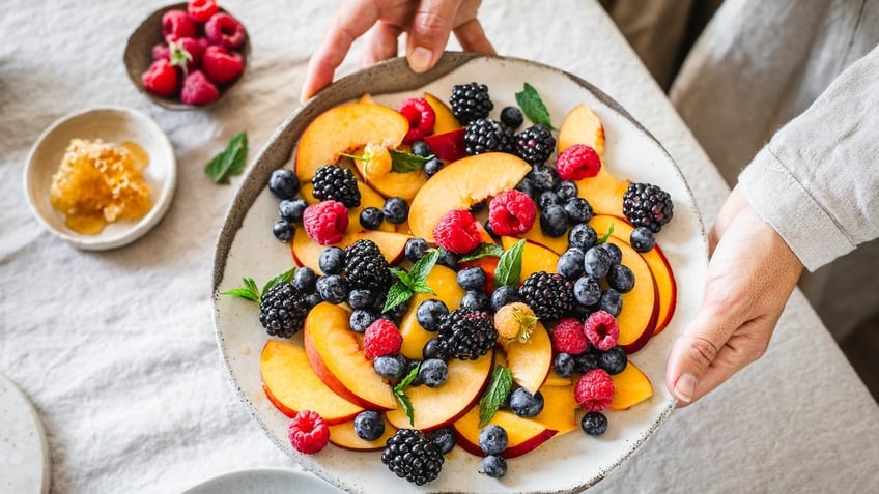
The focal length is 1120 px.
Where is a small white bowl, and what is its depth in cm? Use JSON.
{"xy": [105, 132], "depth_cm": 72.1}
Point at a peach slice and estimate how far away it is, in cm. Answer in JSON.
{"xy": [463, 187], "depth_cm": 61.2}
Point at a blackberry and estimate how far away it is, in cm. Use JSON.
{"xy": [413, 457], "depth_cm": 54.3}
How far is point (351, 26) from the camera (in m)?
0.668
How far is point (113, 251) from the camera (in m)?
0.696
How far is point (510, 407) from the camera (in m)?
0.570
